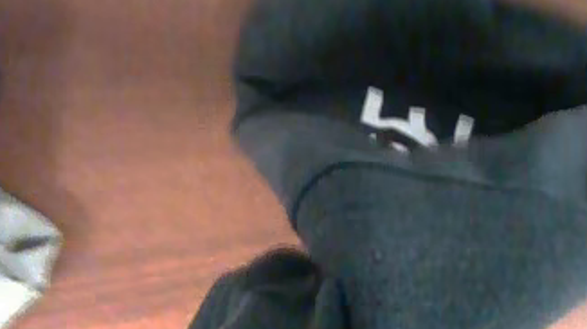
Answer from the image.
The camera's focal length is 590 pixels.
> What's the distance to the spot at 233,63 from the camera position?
about 42.0 cm
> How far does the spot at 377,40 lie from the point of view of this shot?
about 42.7 cm
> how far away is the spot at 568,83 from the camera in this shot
about 41.6 cm
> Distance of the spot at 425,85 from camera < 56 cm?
yes
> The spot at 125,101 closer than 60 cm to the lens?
yes
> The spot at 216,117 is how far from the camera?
about 41.4 cm
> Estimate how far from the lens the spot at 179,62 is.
about 41.9 cm
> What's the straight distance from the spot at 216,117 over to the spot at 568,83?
about 25.8 cm
